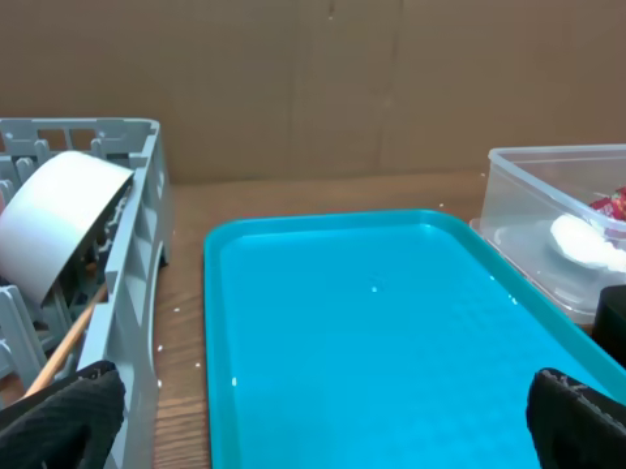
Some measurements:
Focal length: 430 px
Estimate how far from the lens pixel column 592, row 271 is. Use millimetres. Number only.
364
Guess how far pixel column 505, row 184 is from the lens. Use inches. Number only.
17.6
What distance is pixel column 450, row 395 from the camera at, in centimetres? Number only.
30.1
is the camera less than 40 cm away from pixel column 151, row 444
yes
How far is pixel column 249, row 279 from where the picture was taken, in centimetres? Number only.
40.7
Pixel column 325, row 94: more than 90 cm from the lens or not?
no
